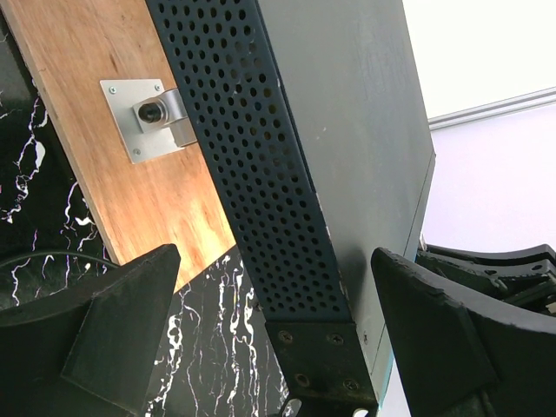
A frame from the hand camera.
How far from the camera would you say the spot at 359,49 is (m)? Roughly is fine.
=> 0.20 m.
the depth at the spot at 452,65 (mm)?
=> 881 mm.
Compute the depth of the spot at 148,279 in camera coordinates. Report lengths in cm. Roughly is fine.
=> 12 cm.
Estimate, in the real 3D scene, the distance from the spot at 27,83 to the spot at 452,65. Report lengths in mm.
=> 930 mm.
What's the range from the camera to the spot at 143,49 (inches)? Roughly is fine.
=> 18 in.
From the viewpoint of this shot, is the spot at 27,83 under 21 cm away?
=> No.
